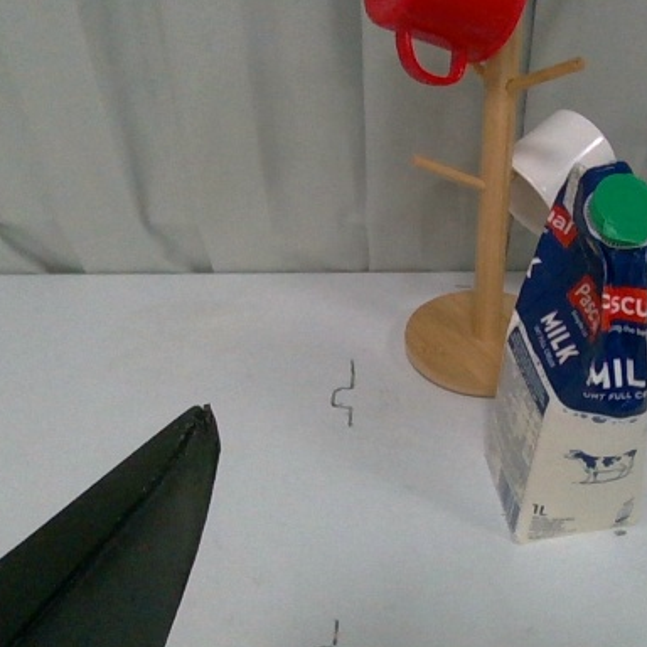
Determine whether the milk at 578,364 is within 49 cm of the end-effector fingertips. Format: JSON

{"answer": true}

